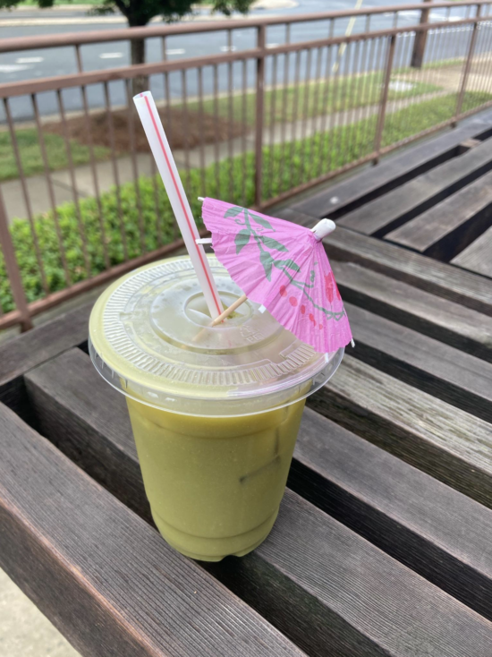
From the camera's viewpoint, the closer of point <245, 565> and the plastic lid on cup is the plastic lid on cup.
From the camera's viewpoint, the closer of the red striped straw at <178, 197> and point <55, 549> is the red striped straw at <178, 197>.
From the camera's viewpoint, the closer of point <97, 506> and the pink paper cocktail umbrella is the pink paper cocktail umbrella.
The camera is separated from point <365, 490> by 38.3 centimetres.
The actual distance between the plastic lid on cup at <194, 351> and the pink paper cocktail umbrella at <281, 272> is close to 5.2 centimetres.
